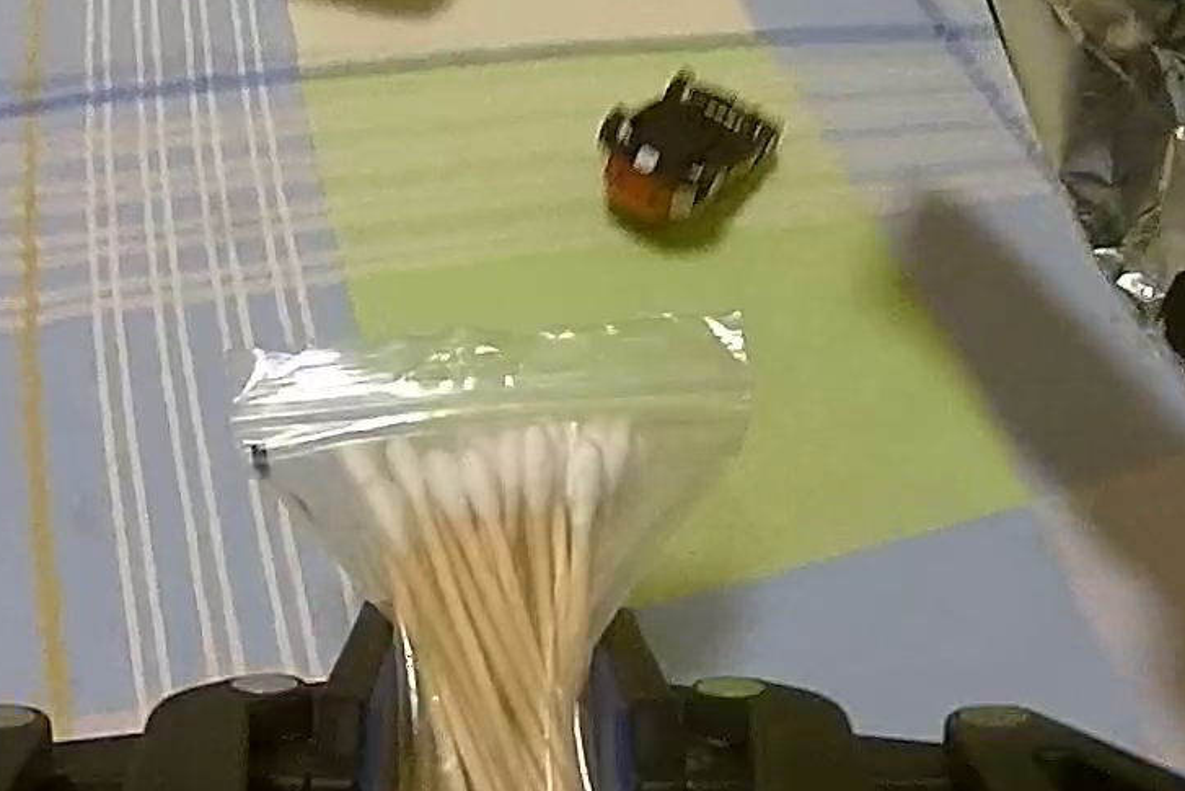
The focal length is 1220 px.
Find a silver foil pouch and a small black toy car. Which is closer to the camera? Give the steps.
Silver foil pouch: pixel (1184, 147), depth ≈ 19.4 cm
Small black toy car: pixel (685, 147), depth ≈ 30.8 cm
Depths: 19.4 < 30.8
Answer: silver foil pouch
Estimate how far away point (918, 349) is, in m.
0.30
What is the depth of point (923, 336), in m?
0.31
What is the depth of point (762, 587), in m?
0.25
